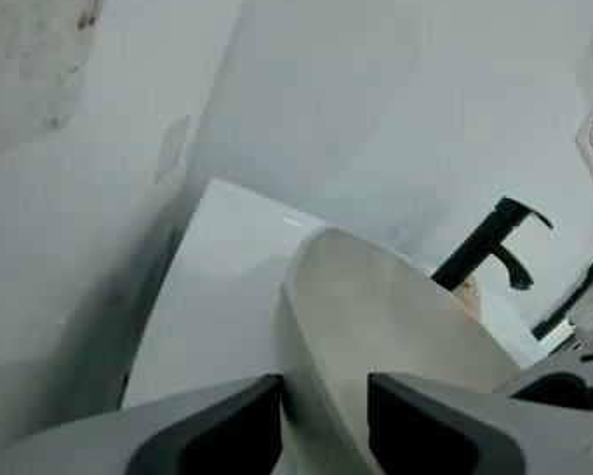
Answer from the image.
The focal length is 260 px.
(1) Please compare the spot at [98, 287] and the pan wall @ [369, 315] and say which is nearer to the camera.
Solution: The spot at [98, 287]
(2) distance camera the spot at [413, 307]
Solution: About 27.8 cm
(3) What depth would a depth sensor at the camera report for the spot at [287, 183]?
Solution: About 35.0 cm
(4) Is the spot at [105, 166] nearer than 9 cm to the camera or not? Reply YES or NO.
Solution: NO
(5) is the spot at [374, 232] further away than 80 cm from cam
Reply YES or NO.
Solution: NO
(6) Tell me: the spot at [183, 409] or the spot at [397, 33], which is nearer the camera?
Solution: The spot at [183, 409]
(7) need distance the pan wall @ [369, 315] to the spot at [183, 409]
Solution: About 19.5 cm
